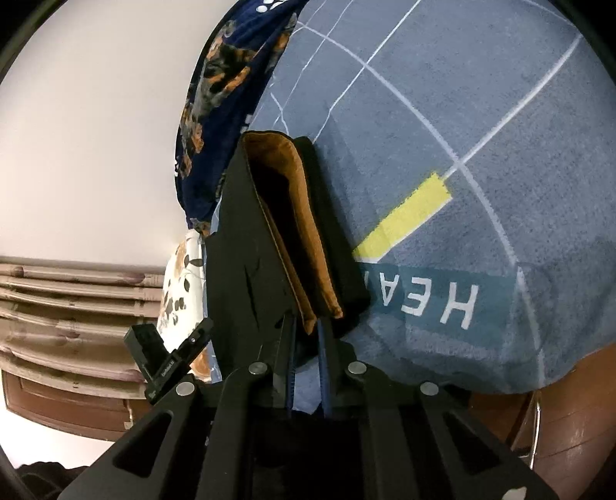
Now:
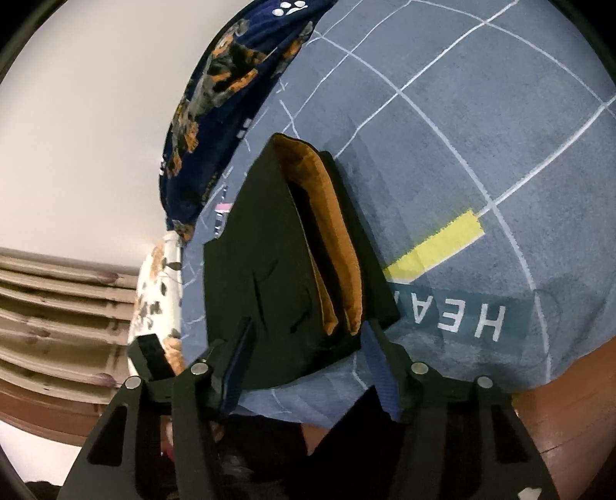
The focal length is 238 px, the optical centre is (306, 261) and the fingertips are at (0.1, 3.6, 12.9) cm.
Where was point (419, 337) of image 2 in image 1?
[386, 321]
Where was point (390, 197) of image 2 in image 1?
[358, 172]
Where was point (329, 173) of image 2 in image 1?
[302, 158]
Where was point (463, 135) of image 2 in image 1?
[426, 94]
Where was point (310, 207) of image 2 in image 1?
[289, 194]
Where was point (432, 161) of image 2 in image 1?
[397, 128]
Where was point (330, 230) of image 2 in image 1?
[301, 214]
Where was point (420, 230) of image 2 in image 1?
[386, 202]
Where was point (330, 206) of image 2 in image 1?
[300, 190]
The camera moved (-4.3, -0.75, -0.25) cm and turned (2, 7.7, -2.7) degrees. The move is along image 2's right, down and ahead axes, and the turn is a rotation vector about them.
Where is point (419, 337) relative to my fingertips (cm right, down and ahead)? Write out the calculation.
Match in image 1: (386, 321)
Lens distortion: too large to triangulate
Depth ≈ 12.5 cm
Right of the camera ≈ 6.7 cm
Down from the camera ≈ 4.5 cm
From the fingertips = (right, down, depth) - fingertips = (6.7, 4.5, 12.5) - (0.1, 3.6, 12.9) = (6.6, 0.9, -0.4) cm
Is that point where the fingertips would close? no
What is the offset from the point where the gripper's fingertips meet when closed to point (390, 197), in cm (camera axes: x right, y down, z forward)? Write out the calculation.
Match in image 1: (358, 172)
Lens distortion: small
Without the rotation = (358, 172) rotated by (-2, -7.7, 2.7) degrees = (329, 185)
Shift in x = 329 - 390 = -61 px
Pixels from centre = 329 - 306 = 23 px
Depth = (focal length × move right - pixels from centre × move ahead) / shift = (238 × (-4.3) - 23 × (-0.25)) / (-61) = (-1023.4 - (-5.75)) / (-61) = -1017.65 / (-61) = 16.7 cm
Right of the camera ≈ 6.2 cm
Down from the camera ≈ -4.8 cm
From the fingertips = (right, down, depth) - fingertips = (6.2, -4.8, 16.7) - (0.1, 3.6, 12.9) = (6.1, -8.4, 3.8) cm
Is that point where the fingertips would close? no
